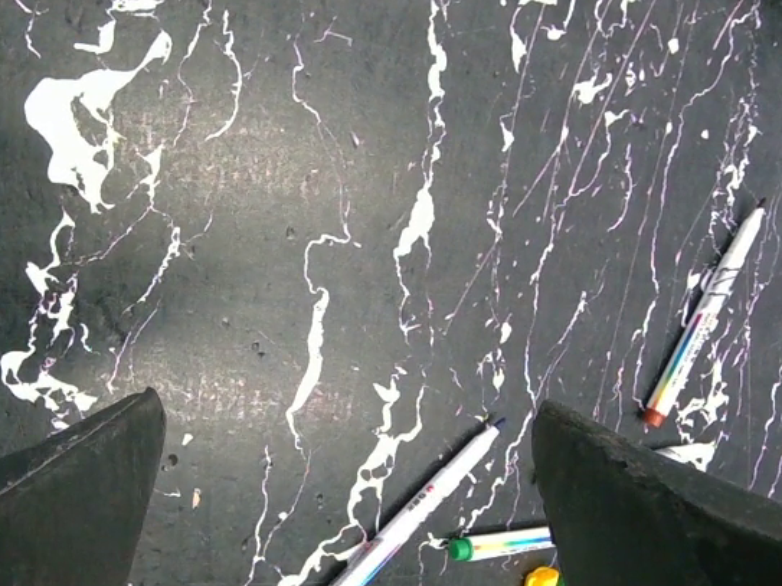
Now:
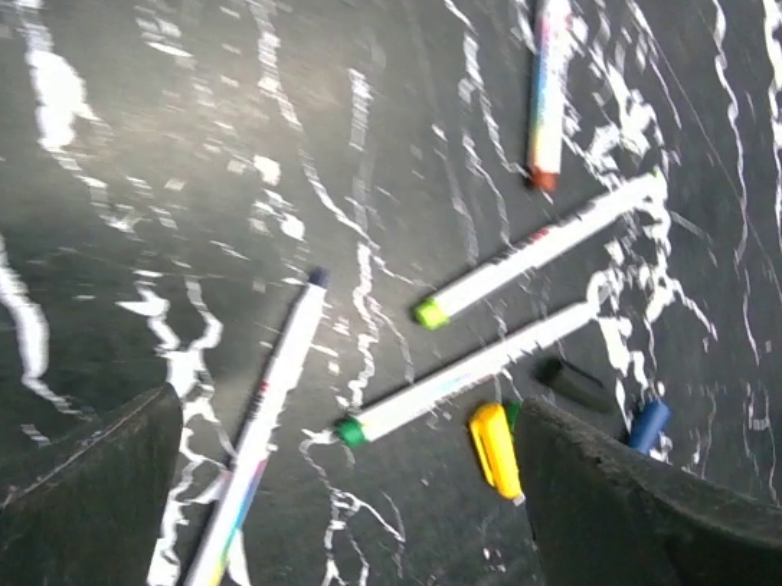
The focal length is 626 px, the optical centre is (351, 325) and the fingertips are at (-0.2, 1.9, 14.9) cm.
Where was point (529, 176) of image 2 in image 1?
[643, 411]
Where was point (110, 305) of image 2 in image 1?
[366, 382]
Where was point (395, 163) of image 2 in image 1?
[575, 363]
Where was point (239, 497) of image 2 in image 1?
[372, 567]
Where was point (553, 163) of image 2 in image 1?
[666, 409]
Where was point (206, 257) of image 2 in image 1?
[440, 375]
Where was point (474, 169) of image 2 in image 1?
[615, 391]
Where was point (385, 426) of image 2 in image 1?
[478, 554]
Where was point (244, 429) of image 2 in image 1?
[398, 513]
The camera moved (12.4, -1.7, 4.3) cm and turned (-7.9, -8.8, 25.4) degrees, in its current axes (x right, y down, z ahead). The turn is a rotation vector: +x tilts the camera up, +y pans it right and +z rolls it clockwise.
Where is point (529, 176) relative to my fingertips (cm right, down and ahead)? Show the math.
In image 1: (643, 411)
Lens distortion: small
Without the rotation = (643, 411) rotated by (7.9, 8.8, -25.4) degrees = (759, 162)
Shift in x = 759 − 529 = 230 px
Pixels from centre = 759 − 351 = 408 px
Depth = (focal length × move right − pixels from centre × move ahead) ÷ shift = (626 × 12.4 − 408 × 4.3) ÷ 230 = (7762.4 − 1754.4) ÷ 230 = 6008 ÷ 230 = 26.1 cm
Right of the camera = (x − centre x) × depth ÷ focal length = (529 − 351) × 26.1 ÷ 626 = 7.4 cm
Down from the camera = (y − centre y) × depth ÷ focal length = (176 − 325) × 26.1 ÷ 626 = -6.2 cm
From the fingertips = (right, down, depth) − fingertips = (7.4, -6.2, 26.1) − (-0.2, 1.9, 14.9) = (7.6, -8.1, 11.2) cm
Is that point where the fingertips would close? no
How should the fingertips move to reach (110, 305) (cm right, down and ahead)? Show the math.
In image 1: (366, 382)
Lens distortion: small
Without the rotation = (366, 382) rotated by (7.9, 8.8, -25.4) degrees = (465, 265)
Shift in x = 465 − 110 = 355 px
Pixels from centre = 465 − 351 = 114 px
Depth = (focal length × move right − pixels from centre × move ahead) ÷ shift = (626 × 12.4 − 114 × 4.3) ÷ 355 = (7762.4 − 490.2) ÷ 355 = 7272.2 ÷ 355 = 20.5 cm
Right of the camera = (x − centre x) × depth ÷ focal length = (110 − 351) × 20.5 ÷ 626 = -7.9 cm
Down from the camera = (y − centre y) × depth ÷ focal length = (305 − 325) × 20.5 ÷ 626 = -0.7 cm
From the fingertips = (right, down, depth) − fingertips = (-7.9, -0.7, 20.5) − (-0.2, 1.9, 14.9) = (-7.7, -2.6, 5.6) cm
Is that point where the fingertips would close? no
